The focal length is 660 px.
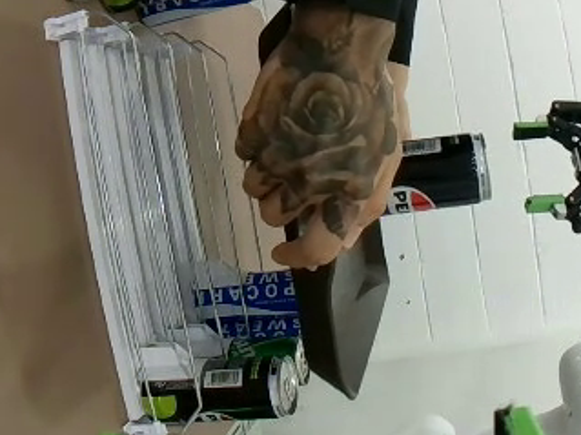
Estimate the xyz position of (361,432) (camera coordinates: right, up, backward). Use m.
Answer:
(0.237, -0.734, -2.168)

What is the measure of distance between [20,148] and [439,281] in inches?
68.69

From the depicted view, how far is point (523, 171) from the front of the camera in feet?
6.444

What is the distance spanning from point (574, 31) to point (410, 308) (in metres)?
1.033

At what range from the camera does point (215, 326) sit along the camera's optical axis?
71.9cm

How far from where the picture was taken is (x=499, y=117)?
1968 mm

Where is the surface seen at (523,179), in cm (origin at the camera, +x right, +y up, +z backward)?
(72.3, 12.1, -196.6)

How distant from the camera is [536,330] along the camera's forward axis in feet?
6.551

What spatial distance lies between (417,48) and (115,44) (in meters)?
1.545

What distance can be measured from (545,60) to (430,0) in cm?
40.8

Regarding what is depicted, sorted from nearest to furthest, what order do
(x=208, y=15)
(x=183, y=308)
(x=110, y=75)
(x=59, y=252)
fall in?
1. (x=59, y=252)
2. (x=110, y=75)
3. (x=183, y=308)
4. (x=208, y=15)

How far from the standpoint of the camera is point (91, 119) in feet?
1.856

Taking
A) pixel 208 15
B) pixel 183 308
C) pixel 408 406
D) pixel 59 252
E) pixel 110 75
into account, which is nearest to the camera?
pixel 59 252

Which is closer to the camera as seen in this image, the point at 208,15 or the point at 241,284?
the point at 241,284

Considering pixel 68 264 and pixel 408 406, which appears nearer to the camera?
pixel 68 264

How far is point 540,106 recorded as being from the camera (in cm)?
193.4

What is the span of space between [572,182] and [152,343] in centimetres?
166.4

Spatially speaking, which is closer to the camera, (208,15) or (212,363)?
(212,363)

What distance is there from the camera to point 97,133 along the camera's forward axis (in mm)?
575

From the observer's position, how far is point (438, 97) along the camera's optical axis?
6.596ft

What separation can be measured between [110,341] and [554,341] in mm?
1755

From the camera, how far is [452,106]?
200.3cm

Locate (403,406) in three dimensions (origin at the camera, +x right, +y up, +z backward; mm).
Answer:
(372, -633, -2124)
